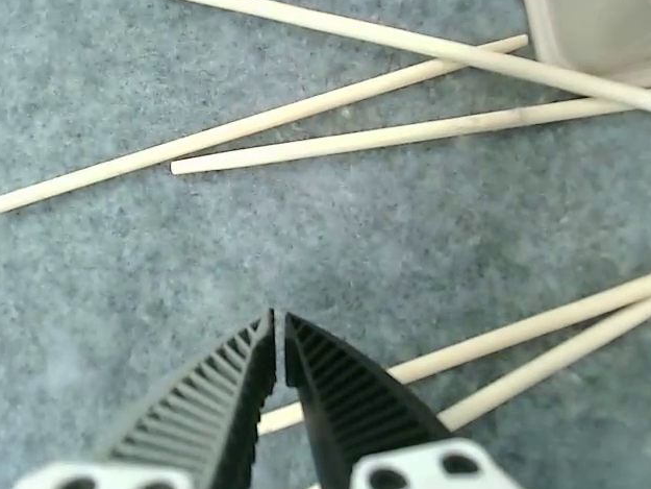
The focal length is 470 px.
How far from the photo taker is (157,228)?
16.1 centimetres

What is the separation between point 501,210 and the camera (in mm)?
154

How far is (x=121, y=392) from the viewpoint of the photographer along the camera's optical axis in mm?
155

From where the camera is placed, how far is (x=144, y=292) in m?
0.159

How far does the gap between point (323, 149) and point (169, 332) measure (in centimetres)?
8.0

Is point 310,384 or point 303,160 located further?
point 303,160

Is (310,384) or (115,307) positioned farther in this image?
(115,307)

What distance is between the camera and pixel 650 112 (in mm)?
157

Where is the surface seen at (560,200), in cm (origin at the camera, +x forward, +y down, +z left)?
(15.4, -1.4, -7.7)

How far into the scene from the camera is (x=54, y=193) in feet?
0.540

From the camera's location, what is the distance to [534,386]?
0.146m

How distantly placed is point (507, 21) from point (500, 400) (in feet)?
0.413

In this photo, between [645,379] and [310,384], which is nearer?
[310,384]

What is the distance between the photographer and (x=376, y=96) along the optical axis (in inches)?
6.41

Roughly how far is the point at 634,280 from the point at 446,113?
0.262 feet

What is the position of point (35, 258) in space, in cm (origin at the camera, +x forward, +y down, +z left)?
(16.4, 0.5, 10.0)

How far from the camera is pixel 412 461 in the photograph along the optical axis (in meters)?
0.073

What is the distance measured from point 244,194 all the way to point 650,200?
133mm

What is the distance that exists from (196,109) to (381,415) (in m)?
0.125

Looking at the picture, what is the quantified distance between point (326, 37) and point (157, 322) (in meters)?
0.114

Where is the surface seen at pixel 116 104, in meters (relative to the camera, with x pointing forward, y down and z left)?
(0.169, -0.050, 0.075)
